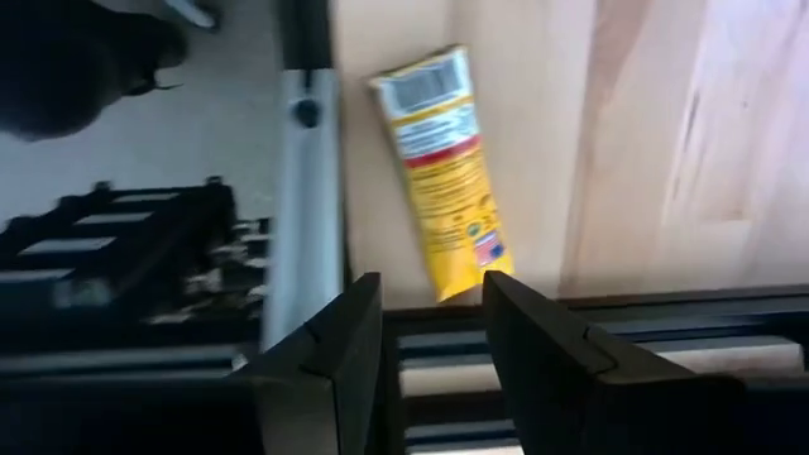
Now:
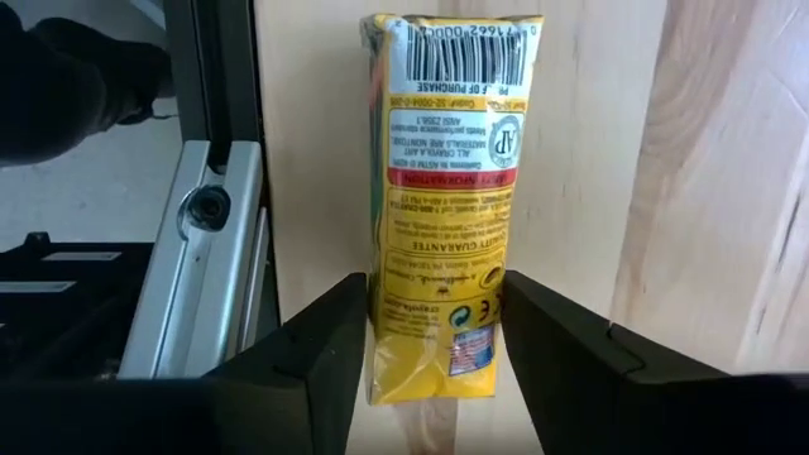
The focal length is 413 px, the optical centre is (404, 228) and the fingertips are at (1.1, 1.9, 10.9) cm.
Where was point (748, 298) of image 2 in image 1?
[667, 171]
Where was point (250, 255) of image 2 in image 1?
[338, 146]
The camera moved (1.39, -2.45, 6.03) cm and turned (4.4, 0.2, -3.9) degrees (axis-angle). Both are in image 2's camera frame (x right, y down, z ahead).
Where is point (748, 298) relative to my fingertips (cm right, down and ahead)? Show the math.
In image 1: (667, 171)
Lens distortion: small
Corrected for the turn = (667, 171) rotated by (-4.4, -0.2, 3.9) degrees = (666, 221)
Parallax in x = 666 - 748 = -82 px
Pixels from centre = 666 - 404 = 262 px
Depth = (focal length × move right - pixels from centre × move ahead) / parallax = (413 × 1.39 - 262 × 6.03) / (-82) = (574.07 - 1579.86) / (-82) = -1005.79 / (-82) = 12.3 cm
Right of the camera ≈ 10.4 cm
Down from the camera ≈ 2.1 cm
Offset = (right, down, depth) - fingertips = (10.4, 2.1, 12.3) - (1.1, 1.9, 10.9) = (9.3, 0.2, 1.4) cm
Between the fingers? no
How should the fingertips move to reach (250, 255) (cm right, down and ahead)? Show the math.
In image 1: (338, 146)
Lens distortion: small
Corrected for the turn = (338, 146) rotated by (-4.4, -0.2, 3.9) degrees = (342, 174)
Parallax in x = 342 - 250 = 92 px
Pixels from centre = 342 - 404 = -62 px
Depth = (focal length × move right - pixels from centre × move ahead) / parallax = (413 × 1.39 - (-62) × 6.03) / 92 = (574.07 - (-373.86)) / 92 = 947.93 / 92 = 10.3 cm
Right of the camera = (x - centre x) × depth / focal length = (250 - 404) × 10.3 / 413 = -3.8 cm
Down from the camera = (y - centre y) × depth / focal length = (255 - 228) × 10.3 / 413 = 0.7 cm
Offset = (right, down, depth) - fingertips = (-3.8, 0.7, 10.3) - (1.1, 1.9, 10.9) = (-4.9, -1.2, -0.6) cm
Between the fingers? maybe
